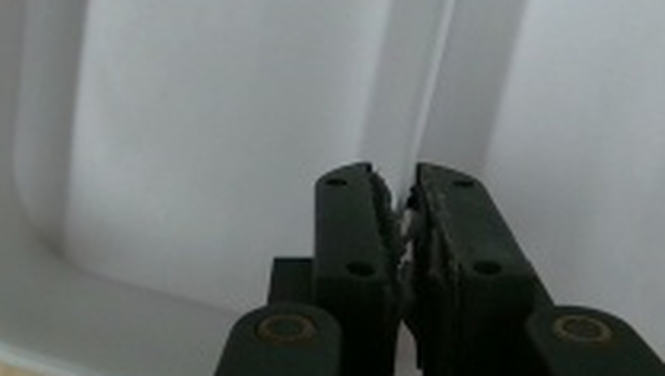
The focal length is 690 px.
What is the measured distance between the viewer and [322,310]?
0.07m

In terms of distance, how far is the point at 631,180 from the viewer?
0.613 ft

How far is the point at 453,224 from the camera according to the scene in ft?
0.30

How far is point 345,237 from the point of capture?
88 millimetres

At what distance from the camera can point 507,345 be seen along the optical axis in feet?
0.26

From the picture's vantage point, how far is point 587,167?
0.19 metres

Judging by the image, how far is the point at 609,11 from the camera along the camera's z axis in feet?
0.59

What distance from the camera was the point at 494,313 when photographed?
0.256 ft
